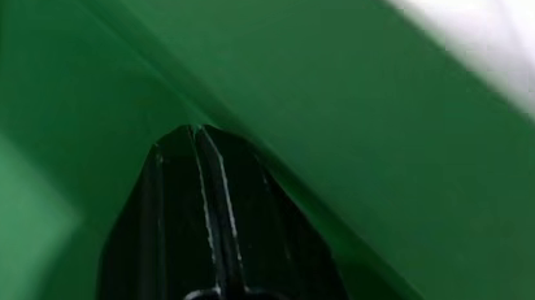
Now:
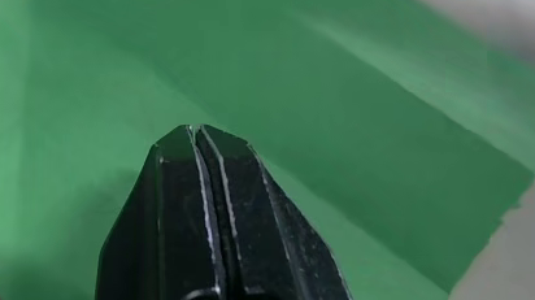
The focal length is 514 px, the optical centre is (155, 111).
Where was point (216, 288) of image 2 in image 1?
on the gripper
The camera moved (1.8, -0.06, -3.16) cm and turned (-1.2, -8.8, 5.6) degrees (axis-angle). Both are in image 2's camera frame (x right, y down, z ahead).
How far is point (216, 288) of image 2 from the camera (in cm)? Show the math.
In image 1: it moves with the camera, so can't triangulate
Depth ≈ 5.8 cm
